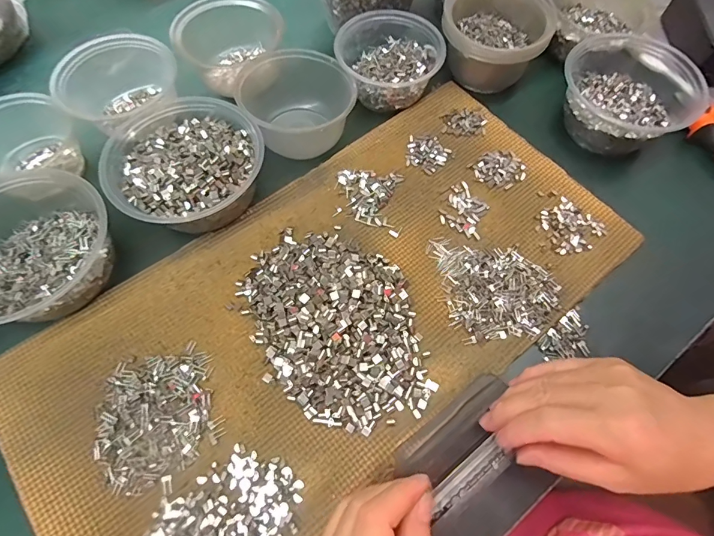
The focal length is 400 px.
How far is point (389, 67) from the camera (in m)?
0.43
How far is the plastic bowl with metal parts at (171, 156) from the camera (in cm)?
38.0
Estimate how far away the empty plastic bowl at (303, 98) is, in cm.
42.1
